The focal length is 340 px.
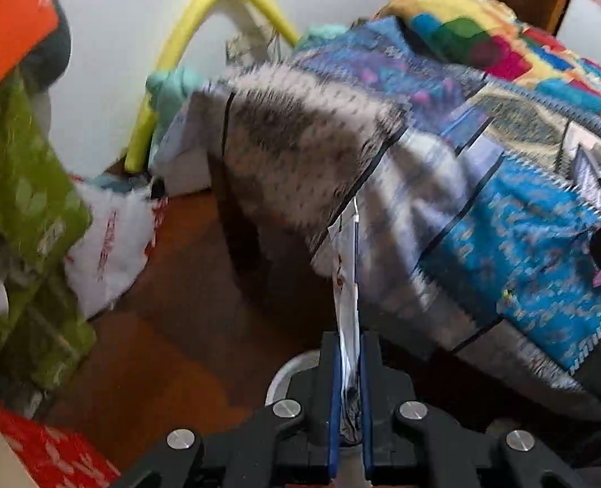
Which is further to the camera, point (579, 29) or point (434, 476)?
point (579, 29)

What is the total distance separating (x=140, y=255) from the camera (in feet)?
2.536

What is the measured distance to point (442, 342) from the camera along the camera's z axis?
38.4cm

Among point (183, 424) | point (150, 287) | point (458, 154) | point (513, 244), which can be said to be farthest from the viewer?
point (150, 287)

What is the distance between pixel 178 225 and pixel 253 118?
56.1 cm

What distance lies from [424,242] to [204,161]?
34.6 centimetres

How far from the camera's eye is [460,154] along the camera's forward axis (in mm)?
345

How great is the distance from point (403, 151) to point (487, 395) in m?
0.577

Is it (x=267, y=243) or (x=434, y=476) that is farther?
(x=267, y=243)

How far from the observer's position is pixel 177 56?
2.820ft

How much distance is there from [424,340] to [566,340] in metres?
0.347

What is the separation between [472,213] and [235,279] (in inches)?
22.46

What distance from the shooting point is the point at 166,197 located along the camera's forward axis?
2.962 ft

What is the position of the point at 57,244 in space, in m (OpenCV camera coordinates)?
(-0.359, -0.003, 0.410)

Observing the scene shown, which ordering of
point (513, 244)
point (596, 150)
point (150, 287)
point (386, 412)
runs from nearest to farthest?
point (386, 412), point (513, 244), point (596, 150), point (150, 287)

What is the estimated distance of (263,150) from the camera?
0.406m

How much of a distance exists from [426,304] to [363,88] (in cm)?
26.5

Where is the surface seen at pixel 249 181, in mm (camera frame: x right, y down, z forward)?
(-70, -84, 453)

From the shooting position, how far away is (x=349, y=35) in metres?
0.590

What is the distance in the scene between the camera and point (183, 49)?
0.882 meters

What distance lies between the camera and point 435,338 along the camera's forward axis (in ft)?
1.270

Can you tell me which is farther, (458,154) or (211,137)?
(211,137)

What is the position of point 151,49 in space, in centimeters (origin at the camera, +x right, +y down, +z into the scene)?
(-44.7, -55.3, 80.6)
